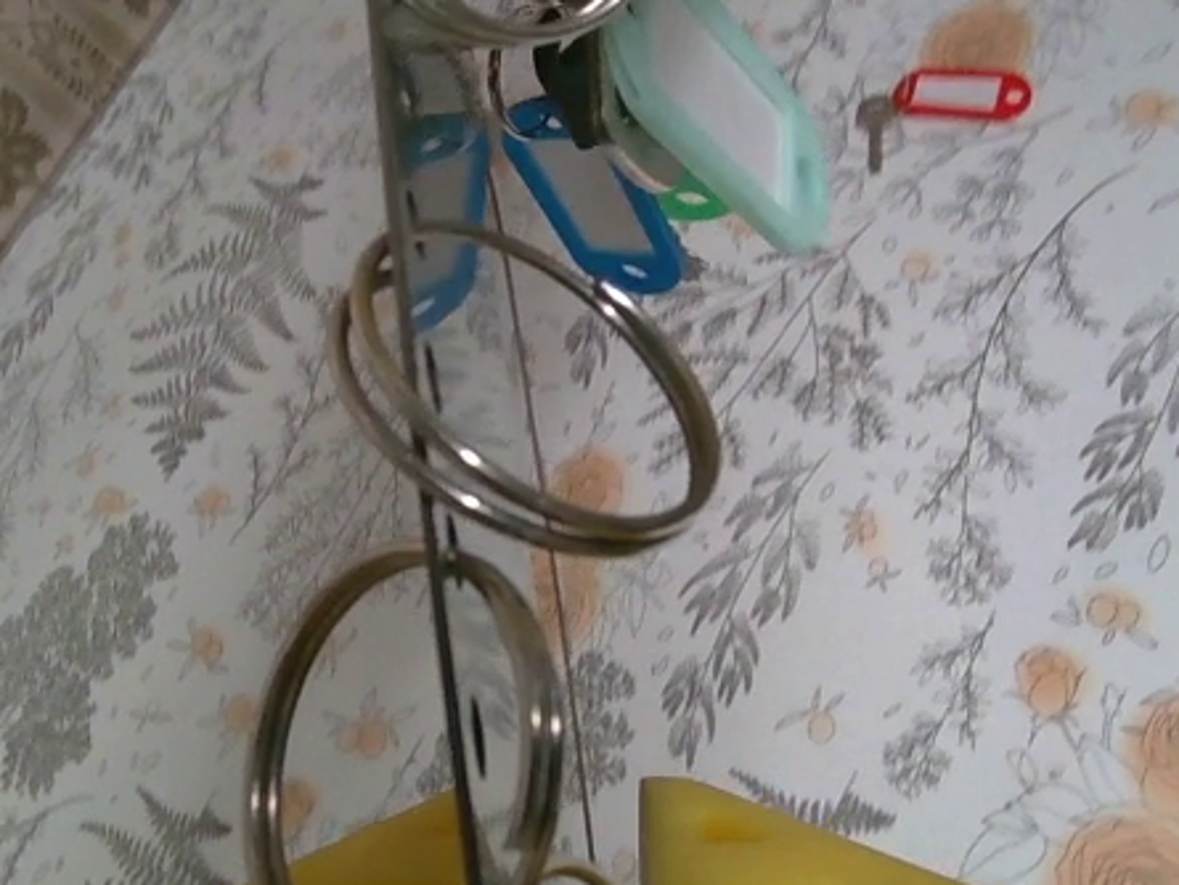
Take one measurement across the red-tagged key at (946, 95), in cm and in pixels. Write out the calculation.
True span ≈ 4.8 cm
Edges: (894, 95), (1031, 95)
Span in the image = 1031 - 894 = 137 px
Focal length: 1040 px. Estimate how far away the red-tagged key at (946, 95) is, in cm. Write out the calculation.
Distance from the camera = focal length · true span / span in the image = 1040 · 4.8 / 137 = 36.4 cm
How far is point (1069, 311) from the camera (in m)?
0.333
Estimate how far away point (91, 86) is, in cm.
61.0
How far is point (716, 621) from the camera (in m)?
0.336
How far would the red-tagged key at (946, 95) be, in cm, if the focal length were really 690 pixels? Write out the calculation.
Distance from the camera = focal length · true span / span in the image = 690 · 4.8 / 137 = 24.2 cm
